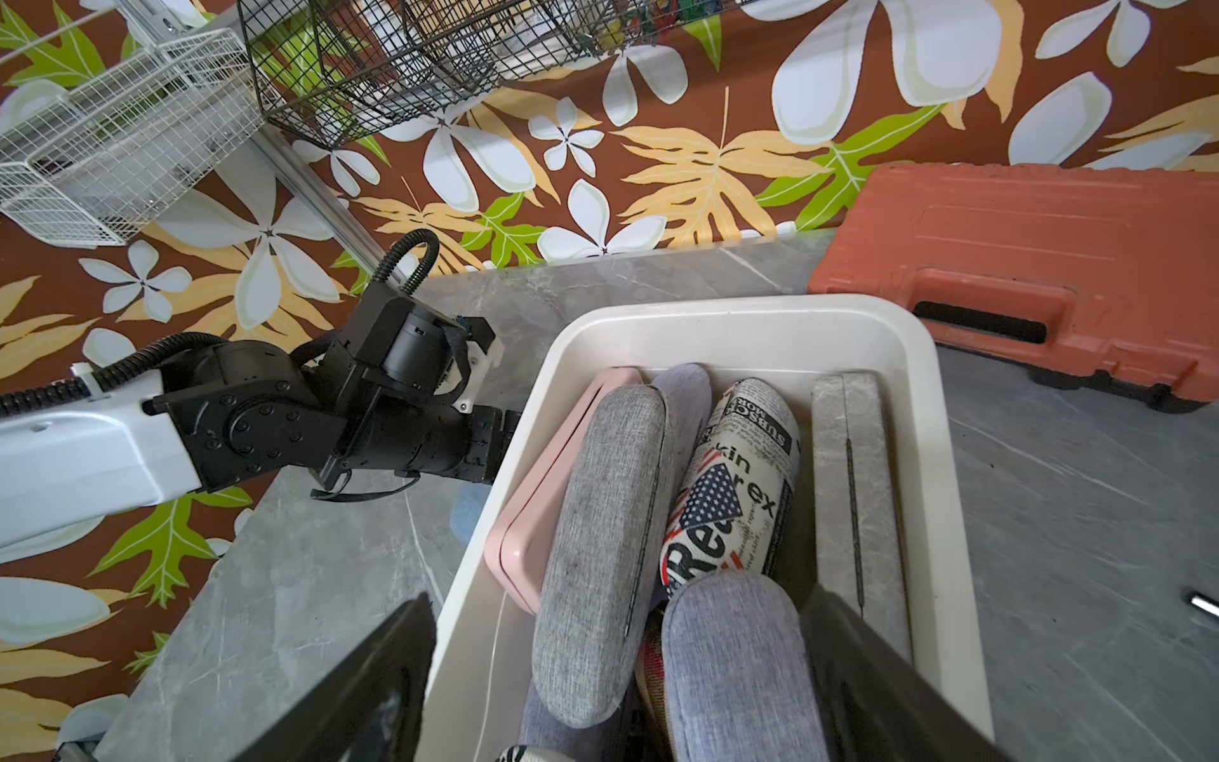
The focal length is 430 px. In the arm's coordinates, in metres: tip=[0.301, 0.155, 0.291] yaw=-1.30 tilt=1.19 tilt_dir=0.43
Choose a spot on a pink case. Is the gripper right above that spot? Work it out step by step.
Pink case: pixel (528, 521)
Spot straight below the gripper: (697, 681)
Offset right in the picture ≈ -0.084 m
Offset up in the picture ≈ 0.071 m
Picture right, in the arm's axes = (cos(yaw), sin(yaw)) = (cos(-1.30), sin(-1.30)) = (0.267, -0.964)
Picture up, in the arm's axes = (-sin(yaw), cos(yaw)) = (0.964, 0.267)
Move = offset right × picture right + offset up × picture up = -0.084 × (0.267, -0.964) + 0.071 × (0.964, 0.267) = (0.046, 0.100) m
Target = tip + move = (0.301, 0.155) + (0.046, 0.100) = (0.347, 0.255) m
Distance to move = √(0.046² + 0.100²) = 0.110 m
Lined up (within 0.02 m)? 0.110 ≥ 0.02, so no
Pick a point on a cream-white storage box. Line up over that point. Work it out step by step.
Cream-white storage box: pixel (726, 314)
Spot straight below the gripper: (697, 681)
Offset right in the picture ≈ 0.040 m
Offset up in the picture ≈ 0.183 m
Picture right, in the arm's axes = (cos(yaw), sin(yaw)) = (cos(-1.30), sin(-1.30)) = (0.267, -0.964)
Picture up, in the arm's axes = (-sin(yaw), cos(yaw)) = (0.964, 0.267)
Move = offset right × picture right + offset up × picture up = 0.040 × (0.267, -0.964) + 0.183 × (0.964, 0.267) = (0.187, 0.010) m
Target = tip + move = (0.301, 0.155) + (0.187, 0.010) = (0.488, 0.165) m
Distance to move = √(0.187² + 0.010²) = 0.187 m
Lined up already (within 0.02 m)? 0.187 ≥ 0.02, so no
